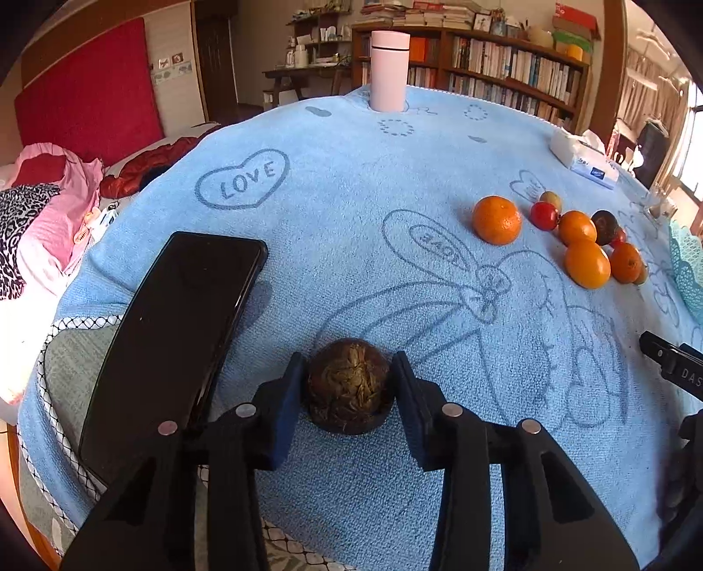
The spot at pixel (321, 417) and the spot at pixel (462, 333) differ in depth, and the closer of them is the spot at pixel (321, 417).
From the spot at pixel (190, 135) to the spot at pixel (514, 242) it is 82.3 inches.
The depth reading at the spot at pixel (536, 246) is 7.2 inches.
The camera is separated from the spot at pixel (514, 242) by 7.3 inches.
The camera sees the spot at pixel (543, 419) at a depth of 3.9 inches.
